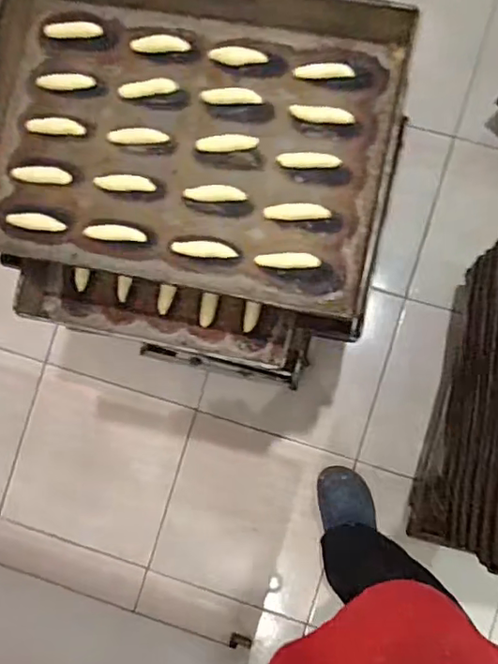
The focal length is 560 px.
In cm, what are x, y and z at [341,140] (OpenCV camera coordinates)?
(11.6, -23.8, 71.7)

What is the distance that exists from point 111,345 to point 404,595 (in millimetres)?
903

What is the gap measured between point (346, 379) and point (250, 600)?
0.573m

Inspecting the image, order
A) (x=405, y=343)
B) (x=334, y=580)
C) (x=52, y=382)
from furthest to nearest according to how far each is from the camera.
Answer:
(x=52, y=382) > (x=405, y=343) > (x=334, y=580)

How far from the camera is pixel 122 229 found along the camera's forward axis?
28.65 inches

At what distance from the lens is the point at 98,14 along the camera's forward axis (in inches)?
30.83

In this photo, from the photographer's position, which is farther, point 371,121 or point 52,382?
point 52,382

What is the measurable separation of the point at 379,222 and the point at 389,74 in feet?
0.696

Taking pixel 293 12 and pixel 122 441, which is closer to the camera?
pixel 293 12

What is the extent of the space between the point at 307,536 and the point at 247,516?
0.502 ft

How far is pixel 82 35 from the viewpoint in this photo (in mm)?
775

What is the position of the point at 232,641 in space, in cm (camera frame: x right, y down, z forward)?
(-4.0, 73.0, 128.2)

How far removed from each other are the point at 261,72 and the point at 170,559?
1095 millimetres

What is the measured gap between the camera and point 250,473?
1.340 m

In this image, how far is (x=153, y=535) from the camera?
136.3 centimetres

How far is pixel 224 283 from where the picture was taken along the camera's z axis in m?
0.710

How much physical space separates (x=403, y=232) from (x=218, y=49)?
743 millimetres

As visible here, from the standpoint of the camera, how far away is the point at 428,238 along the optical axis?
135.1cm

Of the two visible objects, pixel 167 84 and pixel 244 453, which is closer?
pixel 167 84

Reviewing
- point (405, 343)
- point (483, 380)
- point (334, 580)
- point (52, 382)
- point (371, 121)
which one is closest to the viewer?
point (371, 121)

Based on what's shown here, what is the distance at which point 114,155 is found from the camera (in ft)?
2.476

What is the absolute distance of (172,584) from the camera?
133.8 centimetres

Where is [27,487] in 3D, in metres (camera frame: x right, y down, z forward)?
(-0.562, 0.395, 1.422)
